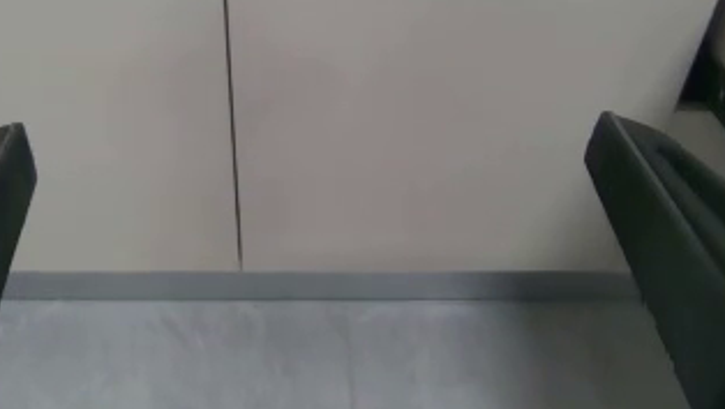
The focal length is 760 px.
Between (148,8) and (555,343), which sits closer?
(148,8)

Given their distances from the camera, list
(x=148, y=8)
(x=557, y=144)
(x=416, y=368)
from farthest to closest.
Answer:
(x=416, y=368), (x=557, y=144), (x=148, y=8)

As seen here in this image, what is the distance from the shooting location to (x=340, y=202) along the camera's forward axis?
78.1cm

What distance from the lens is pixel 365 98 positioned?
2.263 feet

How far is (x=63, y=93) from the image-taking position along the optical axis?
2.116 feet

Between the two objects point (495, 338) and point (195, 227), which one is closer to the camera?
point (195, 227)

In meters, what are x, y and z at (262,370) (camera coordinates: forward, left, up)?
(0.875, 0.121, -0.195)

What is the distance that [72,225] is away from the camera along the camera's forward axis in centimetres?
75.7

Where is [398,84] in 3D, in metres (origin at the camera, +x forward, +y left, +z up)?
(0.683, -0.029, 0.109)

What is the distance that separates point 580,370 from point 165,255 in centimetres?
49.9

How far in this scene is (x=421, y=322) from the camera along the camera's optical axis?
0.952 metres

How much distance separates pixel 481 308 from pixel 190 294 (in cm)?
36.8

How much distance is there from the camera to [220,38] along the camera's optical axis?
62.8cm

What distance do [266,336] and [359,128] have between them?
1.081 feet

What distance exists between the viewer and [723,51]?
681 millimetres

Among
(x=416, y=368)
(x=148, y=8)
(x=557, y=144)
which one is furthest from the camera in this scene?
(x=416, y=368)

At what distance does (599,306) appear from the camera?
992mm

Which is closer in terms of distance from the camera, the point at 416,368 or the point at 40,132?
the point at 40,132

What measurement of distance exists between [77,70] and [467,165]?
15.17 inches

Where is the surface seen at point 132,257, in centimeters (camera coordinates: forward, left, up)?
(80.3, 25.6, -5.9)

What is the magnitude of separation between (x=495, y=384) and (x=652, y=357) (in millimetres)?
195

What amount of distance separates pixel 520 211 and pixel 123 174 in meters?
0.413

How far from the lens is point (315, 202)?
77.7 centimetres
